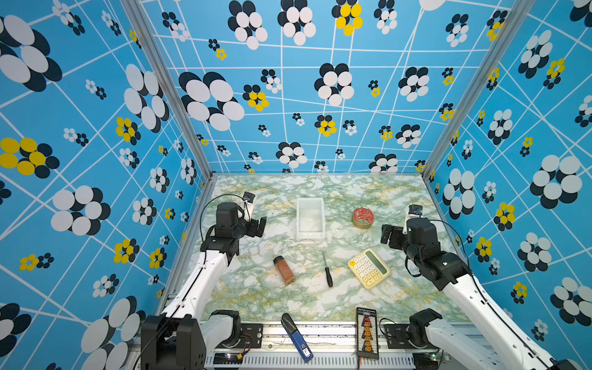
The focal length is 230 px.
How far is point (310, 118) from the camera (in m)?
1.02
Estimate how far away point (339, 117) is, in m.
1.02
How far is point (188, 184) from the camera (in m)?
1.08
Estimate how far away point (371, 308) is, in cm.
80.0
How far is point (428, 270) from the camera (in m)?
0.53
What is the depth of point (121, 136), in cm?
68.6
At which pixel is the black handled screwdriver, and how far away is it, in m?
(329, 280), 0.856 m
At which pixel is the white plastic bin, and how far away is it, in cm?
(310, 211), 106.9 cm
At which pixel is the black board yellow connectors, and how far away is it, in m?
(366, 330), 0.746 m
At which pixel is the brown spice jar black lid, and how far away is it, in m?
(288, 278), 0.841 m
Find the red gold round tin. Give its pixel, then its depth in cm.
(362, 218), 100.4 cm
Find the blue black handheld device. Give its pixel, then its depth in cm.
(286, 320), 73.3 cm
